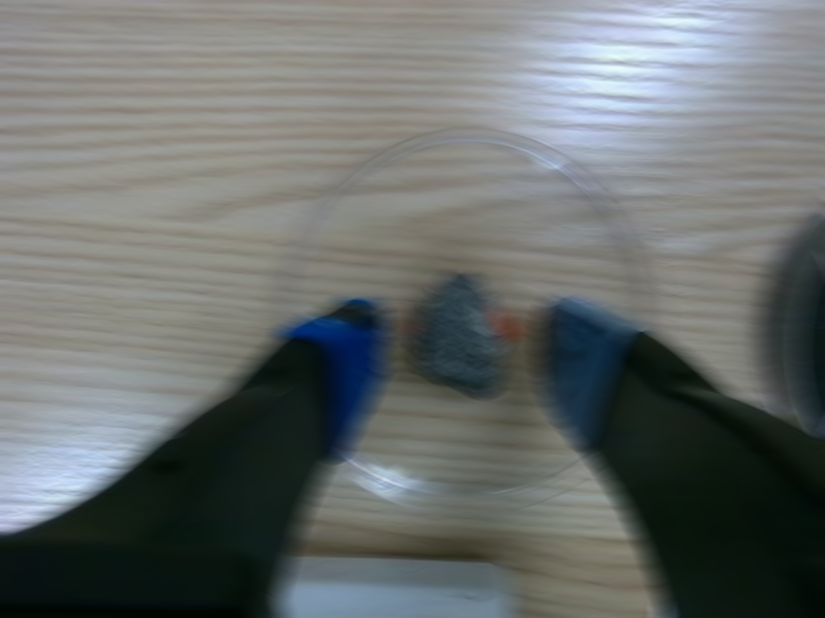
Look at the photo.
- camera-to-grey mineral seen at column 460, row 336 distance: 4.3 in
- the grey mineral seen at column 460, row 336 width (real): 0.7 in
